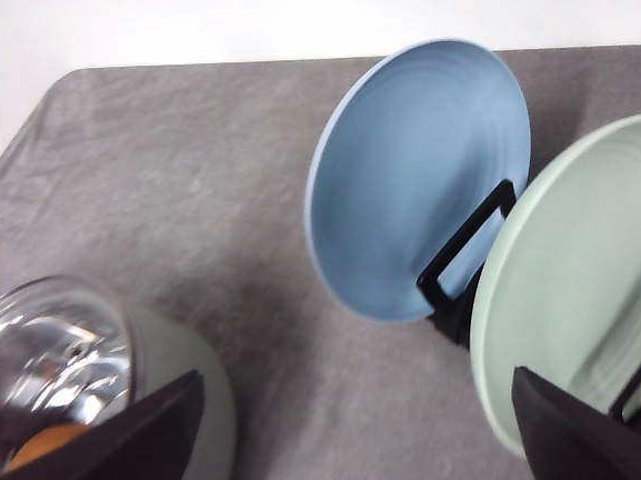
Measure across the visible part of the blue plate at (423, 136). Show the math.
Physical size: about 18.8 cm
Edges: (328, 286), (497, 57)
Apparent size = sqrt((497 - 328)^2 + (286 - 57)^2) = 285 px
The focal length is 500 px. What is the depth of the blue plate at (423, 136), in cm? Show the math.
Depth = focal length * physical size / apparent size = 500 * 18.8 / 285 = 33.0 cm
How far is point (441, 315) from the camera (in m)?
0.40
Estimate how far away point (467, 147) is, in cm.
38.4
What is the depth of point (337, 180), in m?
0.33
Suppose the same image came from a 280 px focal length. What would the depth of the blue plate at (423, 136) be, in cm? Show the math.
Depth = focal length * physical size / apparent size = 280 * 18.8 / 285 = 18.5 cm
